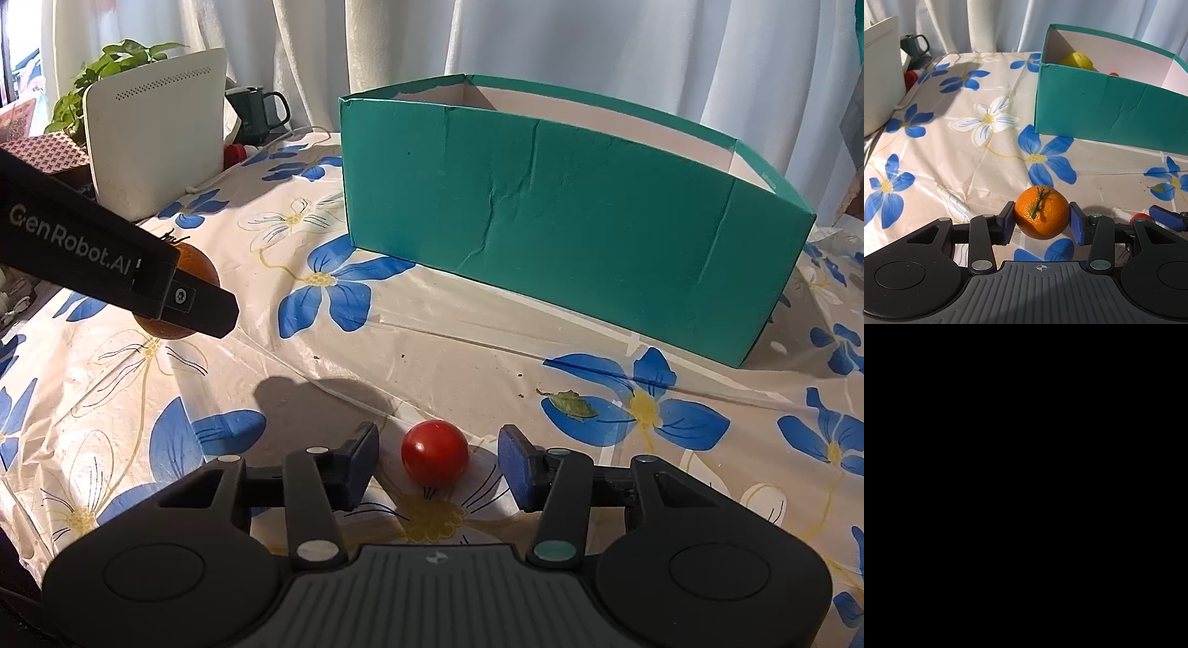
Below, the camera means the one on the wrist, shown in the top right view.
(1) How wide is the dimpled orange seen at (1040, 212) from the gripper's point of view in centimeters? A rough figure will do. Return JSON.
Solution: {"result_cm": 3}
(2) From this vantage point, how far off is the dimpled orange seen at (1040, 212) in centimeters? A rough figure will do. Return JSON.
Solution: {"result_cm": 12}
